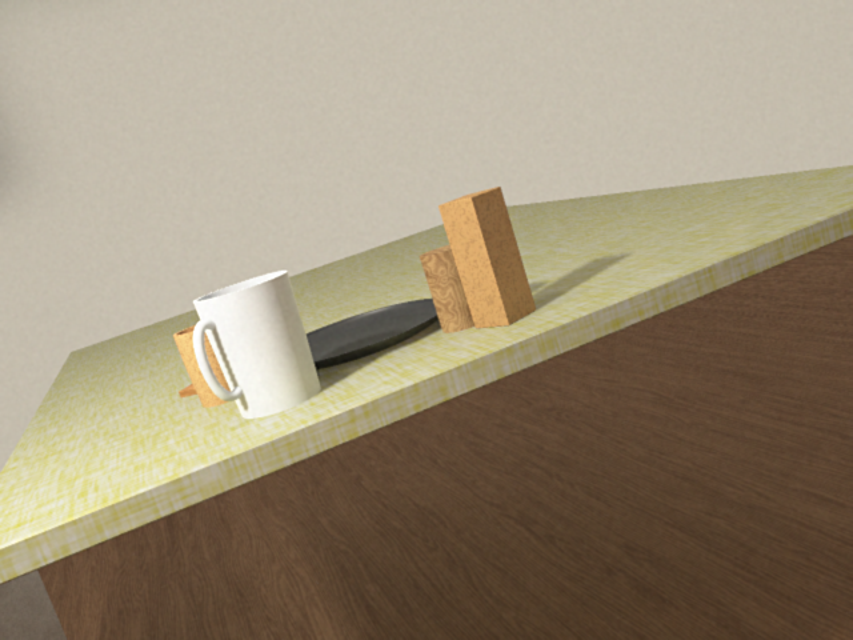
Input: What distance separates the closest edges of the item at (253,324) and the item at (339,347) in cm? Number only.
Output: 3
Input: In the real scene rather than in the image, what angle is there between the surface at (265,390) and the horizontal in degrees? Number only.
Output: 87
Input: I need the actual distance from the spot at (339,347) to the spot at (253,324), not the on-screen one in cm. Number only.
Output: 24
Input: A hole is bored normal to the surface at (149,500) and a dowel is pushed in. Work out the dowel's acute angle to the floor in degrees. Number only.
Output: 0
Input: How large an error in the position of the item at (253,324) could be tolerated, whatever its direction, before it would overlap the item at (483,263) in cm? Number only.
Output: 17
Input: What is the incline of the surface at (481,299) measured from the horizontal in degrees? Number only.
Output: 90
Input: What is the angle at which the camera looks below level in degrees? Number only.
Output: 10
